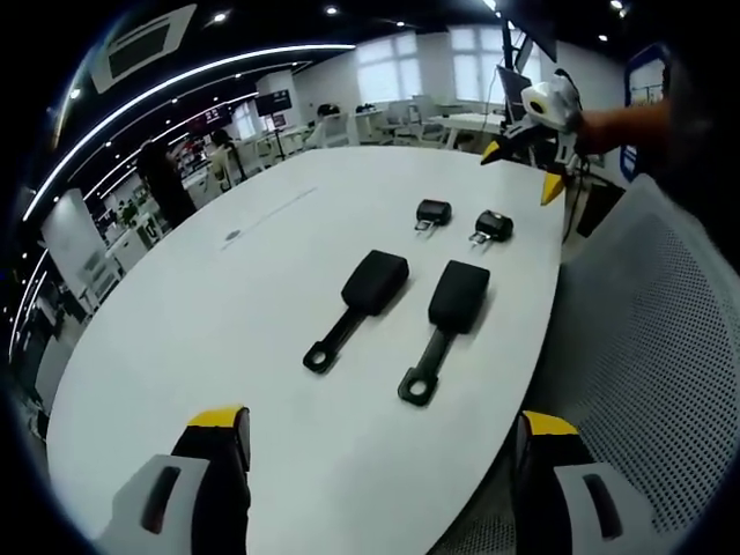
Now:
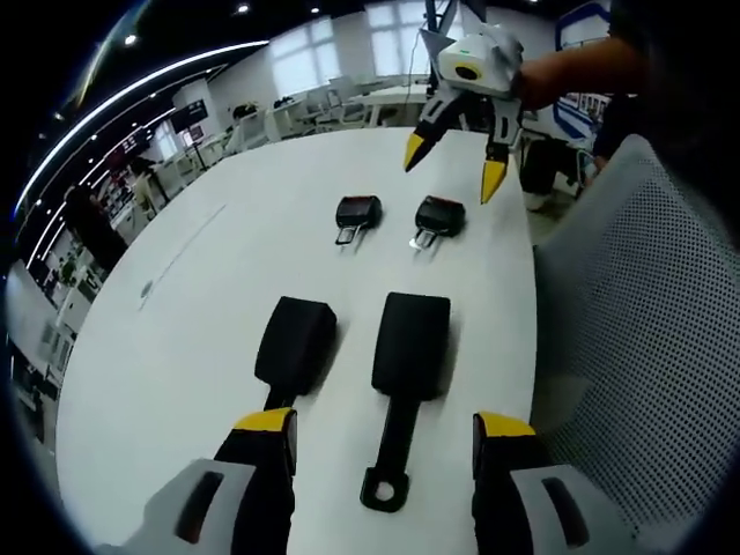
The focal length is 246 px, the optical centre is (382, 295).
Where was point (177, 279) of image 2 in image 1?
[270, 232]
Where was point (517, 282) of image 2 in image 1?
[542, 279]
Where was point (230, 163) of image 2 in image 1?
[318, 155]
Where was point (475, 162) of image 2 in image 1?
[531, 192]
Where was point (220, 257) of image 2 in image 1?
[314, 223]
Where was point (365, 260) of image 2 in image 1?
[434, 244]
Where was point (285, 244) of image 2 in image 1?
[372, 223]
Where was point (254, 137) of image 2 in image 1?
[335, 136]
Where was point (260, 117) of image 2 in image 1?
[343, 119]
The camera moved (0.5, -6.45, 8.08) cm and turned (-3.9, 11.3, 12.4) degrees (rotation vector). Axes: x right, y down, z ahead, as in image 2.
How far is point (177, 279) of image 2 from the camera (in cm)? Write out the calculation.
In image 1: (270, 232)
Lens distortion: too large to triangulate
Depth by eye ≈ 28.9 cm
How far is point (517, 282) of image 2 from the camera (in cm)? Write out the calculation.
In image 1: (542, 279)
Lens distortion: too large to triangulate
Depth by eye ≈ 21.5 cm
